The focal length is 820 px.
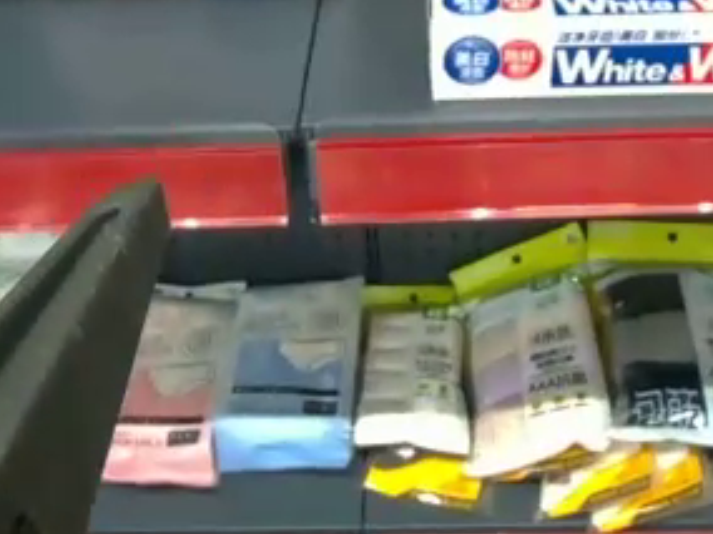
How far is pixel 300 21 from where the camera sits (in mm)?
447

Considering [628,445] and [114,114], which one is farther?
[628,445]

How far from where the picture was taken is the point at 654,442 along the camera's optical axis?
0.629 metres

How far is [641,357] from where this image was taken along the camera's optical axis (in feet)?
2.190

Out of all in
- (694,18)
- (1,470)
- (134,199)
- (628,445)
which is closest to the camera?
(1,470)

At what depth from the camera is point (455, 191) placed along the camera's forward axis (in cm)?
36.4

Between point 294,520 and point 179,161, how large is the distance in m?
0.422

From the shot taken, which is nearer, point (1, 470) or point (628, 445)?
point (1, 470)

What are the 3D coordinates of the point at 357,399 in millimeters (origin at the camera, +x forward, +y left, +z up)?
(741, -2, -118)

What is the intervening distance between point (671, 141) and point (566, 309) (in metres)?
0.396

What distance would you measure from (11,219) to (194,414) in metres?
0.378

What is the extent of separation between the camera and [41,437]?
0.090m

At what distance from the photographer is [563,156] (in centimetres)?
35.4

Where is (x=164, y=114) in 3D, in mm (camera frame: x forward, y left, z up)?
(387, 89, 71)

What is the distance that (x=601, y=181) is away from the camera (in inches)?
14.07

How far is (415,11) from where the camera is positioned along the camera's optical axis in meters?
0.444

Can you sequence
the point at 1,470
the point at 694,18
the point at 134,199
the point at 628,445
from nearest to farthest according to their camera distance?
the point at 1,470
the point at 134,199
the point at 694,18
the point at 628,445

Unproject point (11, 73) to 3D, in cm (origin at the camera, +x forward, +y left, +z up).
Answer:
(42.5, 17.4, 9.8)

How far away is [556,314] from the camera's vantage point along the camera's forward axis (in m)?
0.731

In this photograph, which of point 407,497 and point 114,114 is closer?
point 114,114

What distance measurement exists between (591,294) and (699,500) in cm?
20.1

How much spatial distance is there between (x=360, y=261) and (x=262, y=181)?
0.459m

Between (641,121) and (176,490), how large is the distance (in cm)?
53.7
